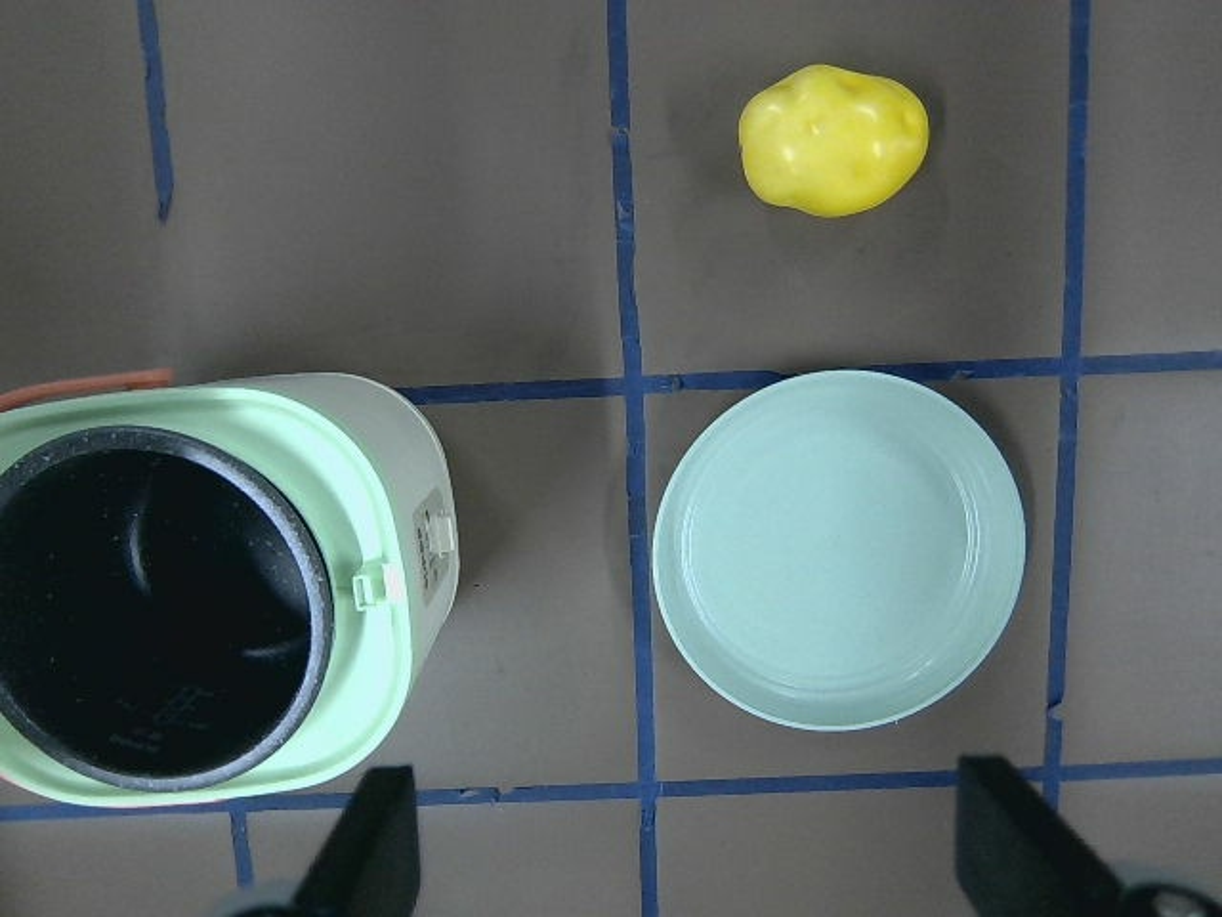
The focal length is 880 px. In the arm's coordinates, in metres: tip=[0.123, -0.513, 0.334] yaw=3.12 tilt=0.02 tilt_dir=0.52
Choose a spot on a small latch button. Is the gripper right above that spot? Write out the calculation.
Small latch button: pixel (434, 543)
Going straight down, the gripper lands at: (651, 497)
Error right in the image ≈ -0.099 m
Error up in the image ≈ -0.003 m
Image right, in the arm's axes = (cos(yaw), sin(yaw)) = (cos(3.12), sin(3.12)) = (-1.000, 0.022)
Image up, in the arm's axes = (-sin(yaw), cos(yaw)) = (-0.022, -1.000)
Move = error right × image right + error up × image up = -0.099 × (-1.000, 0.022) + (-0.003) × (-0.022, -1.000) = (0.099, 0.001) m
Goal = tip + move = (0.123, -0.513) + (0.099, 0.001) = (0.222, -0.512) m
Length of the move = √(0.099² + 0.001²) = 0.099 m
Lined up (within 0.02 m)? 0.099 ≥ 0.02, so no
